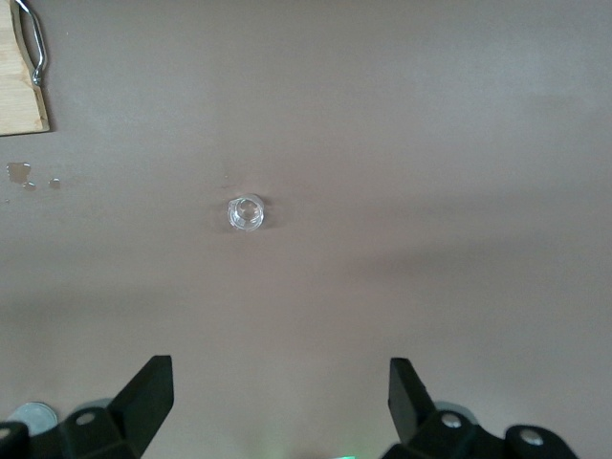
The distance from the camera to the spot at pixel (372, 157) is 568 mm.
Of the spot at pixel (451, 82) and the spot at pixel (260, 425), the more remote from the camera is the spot at pixel (260, 425).
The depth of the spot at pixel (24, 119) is 511 mm.
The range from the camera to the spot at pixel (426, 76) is 544 mm.
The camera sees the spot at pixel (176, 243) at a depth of 584 mm.
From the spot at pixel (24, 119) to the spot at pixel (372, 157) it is 499 mm.
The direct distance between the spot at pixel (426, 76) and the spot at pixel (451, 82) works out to 39 mm.
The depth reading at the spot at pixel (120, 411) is 112 mm.
